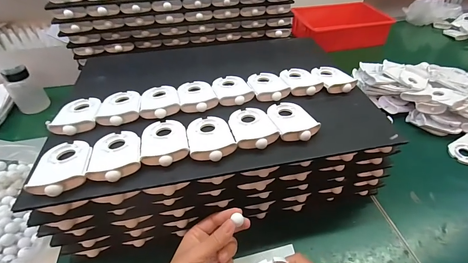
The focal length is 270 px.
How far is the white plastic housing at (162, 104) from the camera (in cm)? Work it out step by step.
Opposite edges: (140, 105), (180, 105)
True size ≈ 6.3 cm
Size in the image = 180 - 140 = 40 px
Depth = focal length × true size / size in the image = 270 × 6.3 / 40 = 42.5 cm
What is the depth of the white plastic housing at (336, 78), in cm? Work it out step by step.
Opposite edges: (312, 69), (350, 91)
True size ≈ 7.9 cm
Size in the image = √((350 - 312)² + (91 - 69)²) = 44 px
Depth = focal length × true size / size in the image = 270 × 7.9 / 44 = 48.5 cm
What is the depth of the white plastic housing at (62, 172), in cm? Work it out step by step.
Opposite edges: (23, 187), (89, 157)
True size ≈ 8.7 cm
Size in the image = √((89 - 23)² + (187 - 157)²) = 72 px
Depth = focal length × true size / size in the image = 270 × 8.7 / 72 = 32.6 cm
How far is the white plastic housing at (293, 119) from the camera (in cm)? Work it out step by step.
Opposite edges: (273, 123), (320, 123)
True size ≈ 6.8 cm
Size in the image = 320 - 273 = 47 px
Depth = focal length × true size / size in the image = 270 × 6.8 / 47 = 39.1 cm
